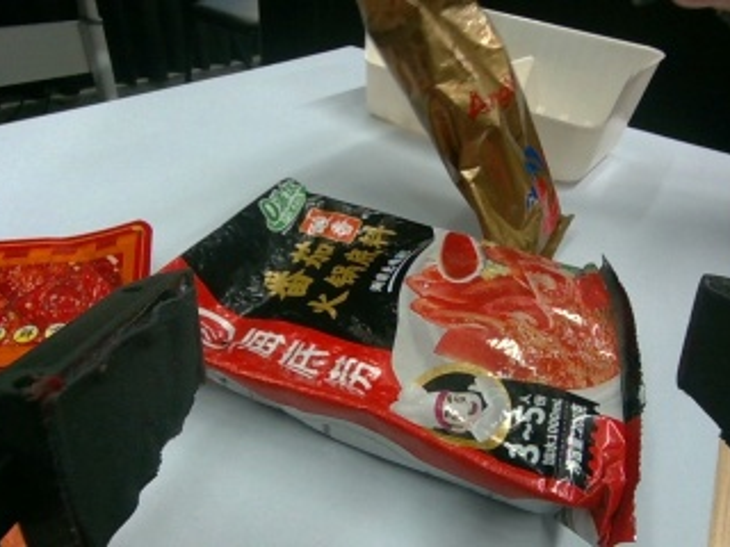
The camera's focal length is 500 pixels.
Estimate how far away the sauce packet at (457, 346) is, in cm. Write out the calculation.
Physical size ≈ 19.4 cm
Edge pixels: (200, 242), (640, 420)
Apparent size = √((640 − 200)² + (420 − 242)²) = 475 px
Depth = focal length × physical size ÷ apparent size = 500 × 19.4 ÷ 475 = 20.4 cm
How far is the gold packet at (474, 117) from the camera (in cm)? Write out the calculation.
Physical size ≈ 5.4 cm
Edge pixels: (434, 140), (522, 90)
Apparent size = √((522 − 434)² + (140 − 90)²) = 101 px
Depth = focal length × physical size ÷ apparent size = 500 × 5.4 ÷ 101 = 26.7 cm
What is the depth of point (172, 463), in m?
0.17
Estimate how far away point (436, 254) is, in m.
0.25
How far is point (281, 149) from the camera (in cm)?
39.2
